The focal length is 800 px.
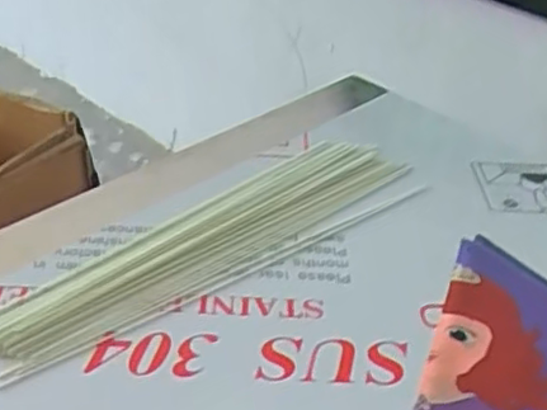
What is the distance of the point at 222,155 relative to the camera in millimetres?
836

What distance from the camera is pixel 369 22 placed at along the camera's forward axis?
4.304ft

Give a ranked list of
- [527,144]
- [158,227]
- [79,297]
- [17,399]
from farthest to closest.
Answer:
1. [527,144]
2. [158,227]
3. [79,297]
4. [17,399]

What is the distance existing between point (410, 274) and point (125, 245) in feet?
0.97

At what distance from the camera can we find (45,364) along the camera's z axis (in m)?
0.59

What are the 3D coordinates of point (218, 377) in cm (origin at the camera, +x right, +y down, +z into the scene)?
(-4.0, 12.7, 58.9)

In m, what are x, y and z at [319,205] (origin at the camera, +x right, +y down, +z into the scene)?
(0.044, 0.000, 0.773)

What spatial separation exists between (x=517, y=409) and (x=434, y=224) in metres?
0.26

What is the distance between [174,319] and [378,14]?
31.12 inches

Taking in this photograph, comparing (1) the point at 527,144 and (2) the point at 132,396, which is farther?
(1) the point at 527,144

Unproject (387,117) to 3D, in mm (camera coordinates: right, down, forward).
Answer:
(138, -106, 976)

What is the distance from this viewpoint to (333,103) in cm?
94.1

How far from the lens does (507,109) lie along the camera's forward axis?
41.16 inches

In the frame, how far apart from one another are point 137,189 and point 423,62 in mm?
716

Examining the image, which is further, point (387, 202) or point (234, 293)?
point (387, 202)

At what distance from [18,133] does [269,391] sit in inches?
25.64

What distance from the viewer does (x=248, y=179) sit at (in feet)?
2.63

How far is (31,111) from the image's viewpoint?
1.05 meters

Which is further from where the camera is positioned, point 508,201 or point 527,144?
point 527,144

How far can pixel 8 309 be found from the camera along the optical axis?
63.5cm

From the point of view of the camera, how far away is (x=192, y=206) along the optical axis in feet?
2.47

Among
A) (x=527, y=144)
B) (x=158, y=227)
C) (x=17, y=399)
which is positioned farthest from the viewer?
(x=527, y=144)

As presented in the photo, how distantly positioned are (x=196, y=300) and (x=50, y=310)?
116 mm
